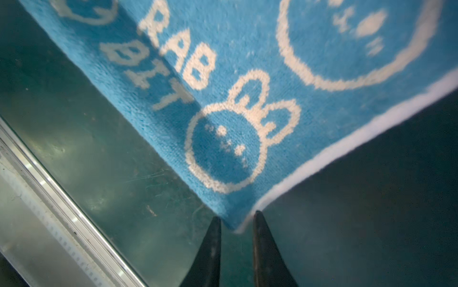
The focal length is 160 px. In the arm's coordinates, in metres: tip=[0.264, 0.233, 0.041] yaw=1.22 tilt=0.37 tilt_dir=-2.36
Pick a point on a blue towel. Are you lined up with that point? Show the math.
Blue towel: at (253, 88)
Spot straight below the gripper: (232, 216)
Offset right in the image: about 0.009 m
Offset up in the image: about 0.072 m
Image right, in the arm's axes = (cos(yaw), sin(yaw)) = (cos(1.22), sin(1.22)) = (0.344, 0.939)
Image up, in the arm's axes = (-sin(yaw), cos(yaw)) = (-0.939, 0.344)
Move = offset right * image right + offset up * image up = 0.009 * (0.344, 0.939) + 0.072 * (-0.939, 0.344) = (-0.065, 0.033) m
Goal = tip + move = (0.264, 0.233) + (-0.065, 0.033) = (0.199, 0.266) m
Length of the move = sqrt((-0.065)^2 + 0.033^2) = 0.073 m
Lined up (within 0.02 m)? 0.073 >= 0.02, so no
